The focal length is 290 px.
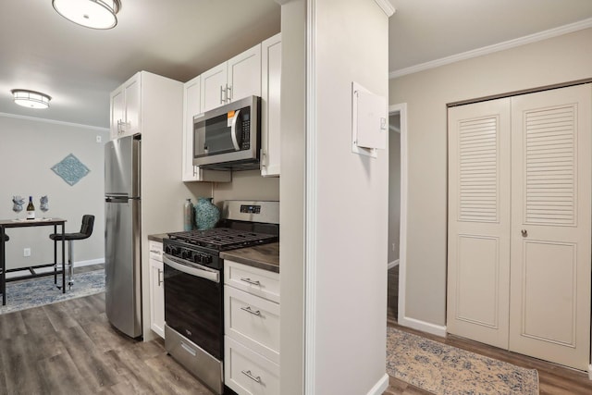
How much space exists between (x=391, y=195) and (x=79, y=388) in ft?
14.2

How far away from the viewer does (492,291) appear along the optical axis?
7.62ft

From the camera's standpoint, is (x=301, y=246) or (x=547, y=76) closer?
(x=301, y=246)

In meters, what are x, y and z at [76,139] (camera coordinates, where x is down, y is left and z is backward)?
(-1.00, 3.78, -4.91)

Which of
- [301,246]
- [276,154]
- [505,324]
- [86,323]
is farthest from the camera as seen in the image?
[86,323]

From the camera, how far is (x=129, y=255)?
247 centimetres

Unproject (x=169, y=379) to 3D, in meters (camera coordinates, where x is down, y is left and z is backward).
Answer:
(1.26, 0.87, -1.98)

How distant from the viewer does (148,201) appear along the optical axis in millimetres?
2465

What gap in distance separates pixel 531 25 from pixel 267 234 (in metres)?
2.40

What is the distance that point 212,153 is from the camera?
227 cm

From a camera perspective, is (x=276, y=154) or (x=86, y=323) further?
(x=86, y=323)

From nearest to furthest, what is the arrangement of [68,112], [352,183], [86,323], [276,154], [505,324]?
[352,183]
[276,154]
[505,324]
[86,323]
[68,112]

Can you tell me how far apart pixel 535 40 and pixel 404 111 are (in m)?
1.00

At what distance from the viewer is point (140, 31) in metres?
2.08

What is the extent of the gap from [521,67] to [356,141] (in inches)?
66.5

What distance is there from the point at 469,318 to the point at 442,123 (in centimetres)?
169

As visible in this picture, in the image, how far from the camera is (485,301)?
7.73 ft

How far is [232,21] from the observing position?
196 centimetres

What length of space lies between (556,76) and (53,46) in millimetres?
3816

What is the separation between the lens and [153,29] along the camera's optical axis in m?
2.04

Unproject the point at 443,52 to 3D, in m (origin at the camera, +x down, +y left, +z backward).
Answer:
(-1.18, -1.20, -2.33)

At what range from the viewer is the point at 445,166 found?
2.50 m

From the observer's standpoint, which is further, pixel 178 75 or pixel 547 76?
pixel 178 75
